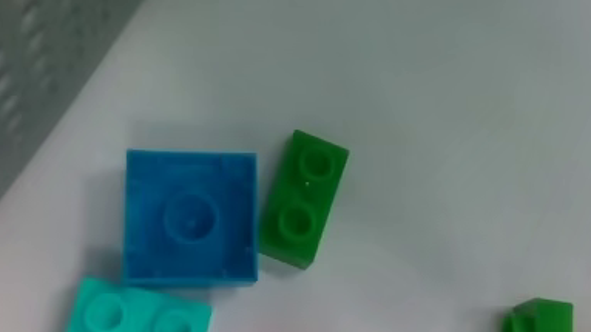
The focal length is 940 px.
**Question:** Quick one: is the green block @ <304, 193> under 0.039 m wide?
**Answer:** yes

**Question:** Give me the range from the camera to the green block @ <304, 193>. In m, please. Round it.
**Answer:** 0.23 m

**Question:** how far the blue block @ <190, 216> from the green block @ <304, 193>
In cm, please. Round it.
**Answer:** 3 cm

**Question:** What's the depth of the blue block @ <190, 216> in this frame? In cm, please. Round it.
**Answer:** 22 cm

